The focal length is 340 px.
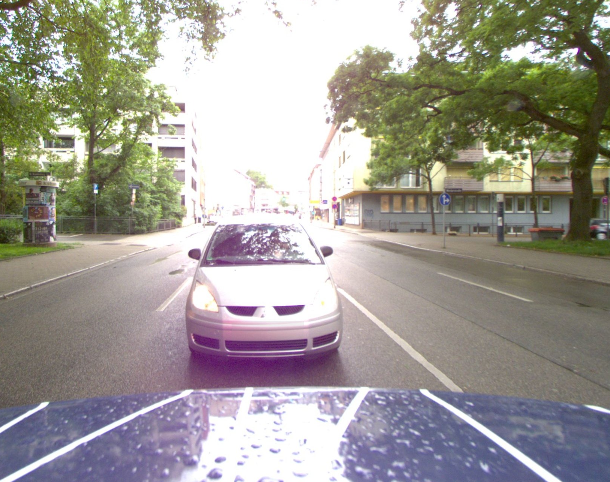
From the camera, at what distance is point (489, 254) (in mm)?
15302

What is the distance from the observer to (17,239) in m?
14.8

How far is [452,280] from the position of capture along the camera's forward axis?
954 cm

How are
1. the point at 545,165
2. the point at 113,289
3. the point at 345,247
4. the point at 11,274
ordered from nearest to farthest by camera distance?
the point at 113,289, the point at 11,274, the point at 345,247, the point at 545,165

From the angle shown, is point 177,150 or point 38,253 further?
point 177,150

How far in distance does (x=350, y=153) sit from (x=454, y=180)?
10212 millimetres

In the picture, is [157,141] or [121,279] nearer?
[121,279]

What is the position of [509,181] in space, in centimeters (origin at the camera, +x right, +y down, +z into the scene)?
(1975, -602, 3740)

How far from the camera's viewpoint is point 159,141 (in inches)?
1665

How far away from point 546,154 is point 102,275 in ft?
113

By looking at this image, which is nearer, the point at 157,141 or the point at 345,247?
the point at 345,247

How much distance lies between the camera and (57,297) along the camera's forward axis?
6.51 meters

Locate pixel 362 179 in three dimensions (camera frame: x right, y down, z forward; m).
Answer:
(5.28, -6.10, 34.54)

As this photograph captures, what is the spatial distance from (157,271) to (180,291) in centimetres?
278

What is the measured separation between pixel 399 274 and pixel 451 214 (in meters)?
30.3

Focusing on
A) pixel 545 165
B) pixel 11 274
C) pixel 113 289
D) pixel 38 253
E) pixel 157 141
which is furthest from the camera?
pixel 157 141

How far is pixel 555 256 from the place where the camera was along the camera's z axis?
14.6 m

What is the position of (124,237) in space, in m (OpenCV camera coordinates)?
(-11.87, -0.22, 20.64)

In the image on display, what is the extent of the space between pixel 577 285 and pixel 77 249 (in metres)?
17.3

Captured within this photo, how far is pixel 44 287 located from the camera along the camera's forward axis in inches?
279

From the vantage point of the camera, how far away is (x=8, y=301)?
234 inches

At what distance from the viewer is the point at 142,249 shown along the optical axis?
1528 cm

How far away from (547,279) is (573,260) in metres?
3.77
